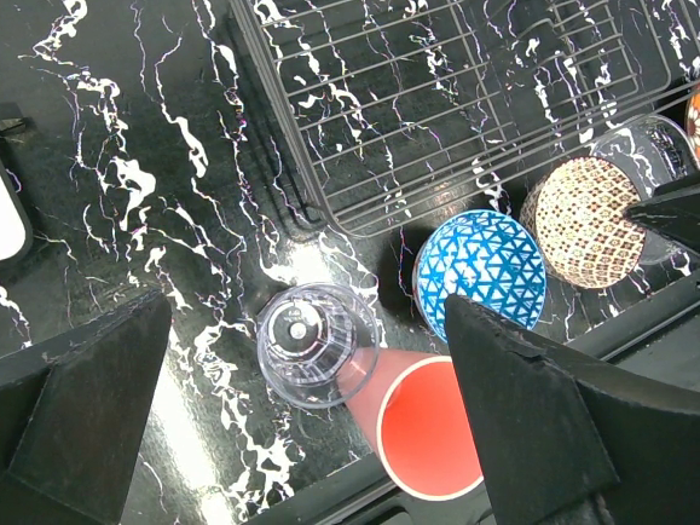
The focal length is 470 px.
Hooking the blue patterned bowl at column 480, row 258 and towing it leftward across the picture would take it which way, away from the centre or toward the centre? toward the centre
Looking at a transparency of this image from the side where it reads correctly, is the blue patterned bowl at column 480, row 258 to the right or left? right
